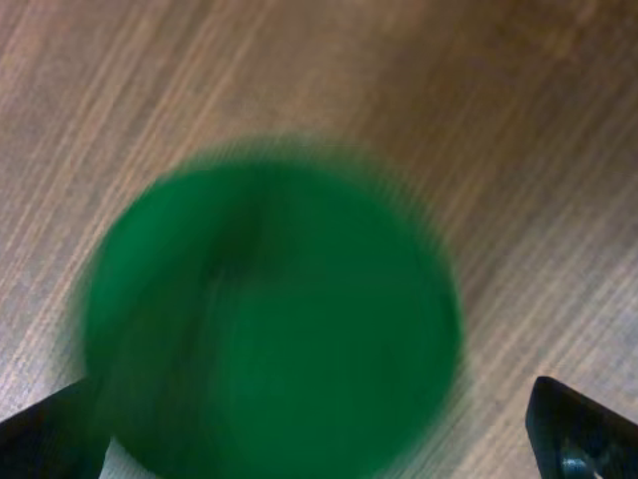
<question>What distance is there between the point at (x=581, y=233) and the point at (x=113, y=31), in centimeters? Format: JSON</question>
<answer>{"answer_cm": 19.6}</answer>
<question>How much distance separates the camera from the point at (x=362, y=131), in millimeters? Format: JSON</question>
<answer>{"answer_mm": 158}</answer>
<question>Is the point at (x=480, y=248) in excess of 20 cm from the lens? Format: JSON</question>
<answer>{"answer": false}</answer>
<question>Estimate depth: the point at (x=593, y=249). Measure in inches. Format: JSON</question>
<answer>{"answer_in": 5.6}</answer>
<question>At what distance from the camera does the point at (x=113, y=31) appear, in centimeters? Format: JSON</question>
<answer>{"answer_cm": 17.8}</answer>
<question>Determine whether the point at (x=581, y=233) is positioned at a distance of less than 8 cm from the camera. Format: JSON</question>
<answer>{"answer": false}</answer>
